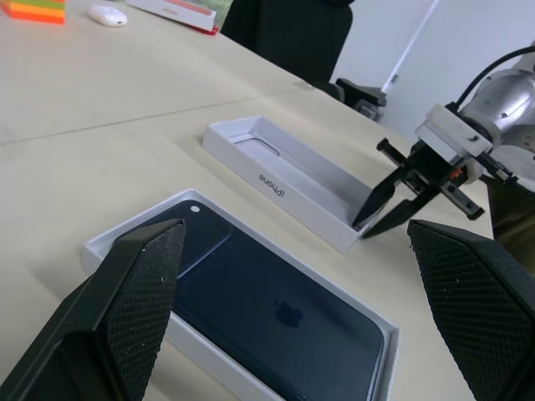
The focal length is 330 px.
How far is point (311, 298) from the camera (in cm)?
20.0
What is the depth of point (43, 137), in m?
0.244
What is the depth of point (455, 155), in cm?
25.5
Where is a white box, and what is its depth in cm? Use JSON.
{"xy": [323, 196], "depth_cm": 34.0}
